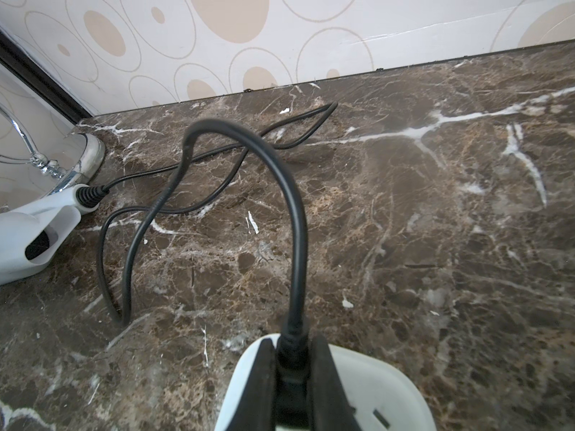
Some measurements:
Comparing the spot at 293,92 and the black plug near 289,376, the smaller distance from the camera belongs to the black plug near 289,376.
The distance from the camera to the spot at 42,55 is 43.8 cm.
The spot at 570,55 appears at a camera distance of 19.7 cm.
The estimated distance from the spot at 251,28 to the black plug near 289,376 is 36.2 cm.
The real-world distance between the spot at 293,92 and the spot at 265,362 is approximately 29.0 cm.
